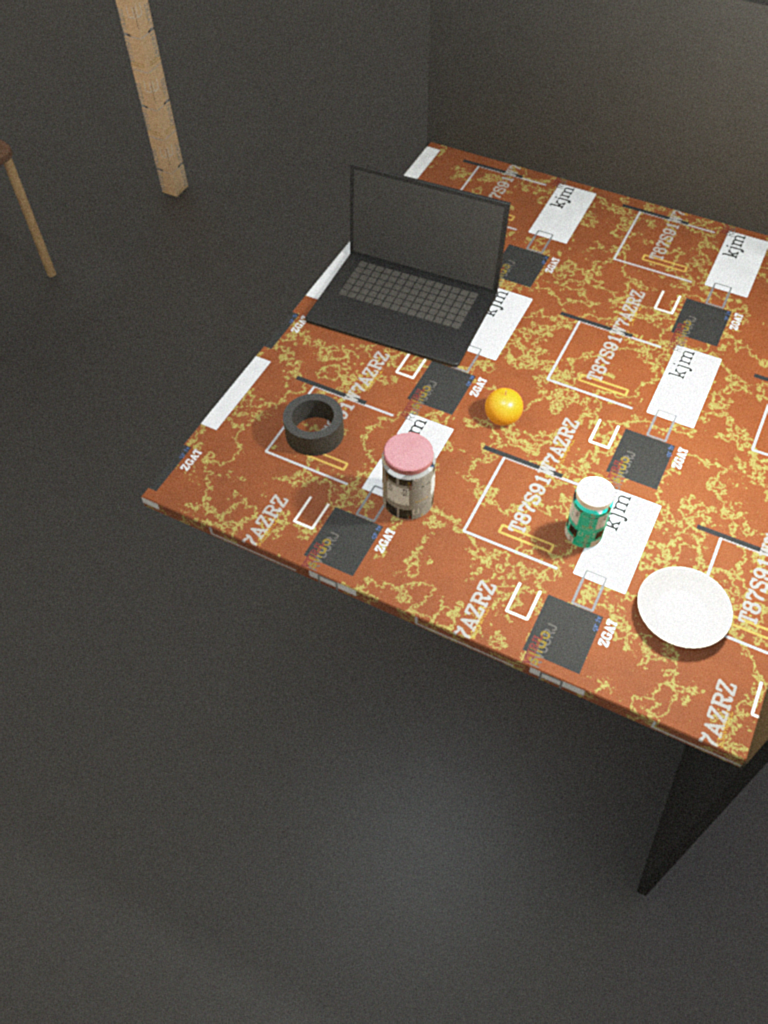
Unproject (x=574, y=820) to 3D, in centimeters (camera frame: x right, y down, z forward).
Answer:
(41.3, 66.9, 199.0)

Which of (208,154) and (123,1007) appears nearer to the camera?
(123,1007)

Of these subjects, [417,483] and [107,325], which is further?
[107,325]

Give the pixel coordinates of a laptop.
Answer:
(415, 266)

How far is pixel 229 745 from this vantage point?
2100 mm

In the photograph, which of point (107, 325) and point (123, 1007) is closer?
point (123, 1007)

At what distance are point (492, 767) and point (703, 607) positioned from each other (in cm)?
78.6

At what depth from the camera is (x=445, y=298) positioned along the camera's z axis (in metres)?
1.866

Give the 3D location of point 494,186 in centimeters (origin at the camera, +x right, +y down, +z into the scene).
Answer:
(25.3, -74.5, 210.0)

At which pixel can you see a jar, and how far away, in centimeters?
[589, 512], 144.1 centimeters

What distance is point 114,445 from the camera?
262.4 centimetres

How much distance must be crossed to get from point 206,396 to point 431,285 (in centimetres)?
105.5

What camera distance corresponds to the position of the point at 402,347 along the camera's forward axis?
1787mm

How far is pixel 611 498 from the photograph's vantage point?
4.702 feet

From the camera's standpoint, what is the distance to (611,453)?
1641 mm

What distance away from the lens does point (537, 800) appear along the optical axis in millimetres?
2017

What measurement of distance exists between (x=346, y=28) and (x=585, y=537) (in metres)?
3.300

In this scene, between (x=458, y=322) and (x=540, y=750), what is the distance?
97.6 centimetres

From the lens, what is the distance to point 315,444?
5.320 feet
